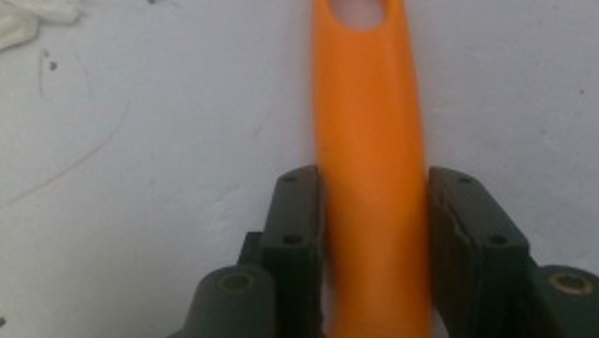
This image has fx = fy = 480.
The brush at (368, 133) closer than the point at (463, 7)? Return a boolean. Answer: true
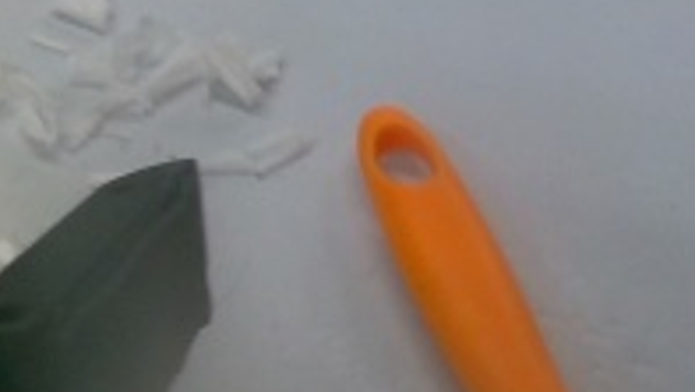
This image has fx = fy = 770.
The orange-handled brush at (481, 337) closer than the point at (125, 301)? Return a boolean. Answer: false
